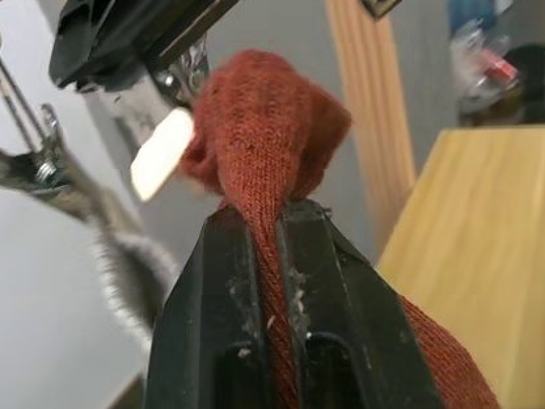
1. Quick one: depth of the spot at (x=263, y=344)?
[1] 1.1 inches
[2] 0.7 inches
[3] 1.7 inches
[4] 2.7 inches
[4]
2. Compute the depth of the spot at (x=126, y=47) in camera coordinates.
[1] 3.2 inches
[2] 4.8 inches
[2]
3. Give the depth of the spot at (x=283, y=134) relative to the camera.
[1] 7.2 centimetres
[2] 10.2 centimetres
[2]
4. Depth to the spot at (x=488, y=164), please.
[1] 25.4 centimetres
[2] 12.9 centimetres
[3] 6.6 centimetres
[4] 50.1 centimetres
[4]
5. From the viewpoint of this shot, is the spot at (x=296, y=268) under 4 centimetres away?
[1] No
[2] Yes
[1]
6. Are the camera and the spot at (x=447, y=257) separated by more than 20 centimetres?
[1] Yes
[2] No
[1]
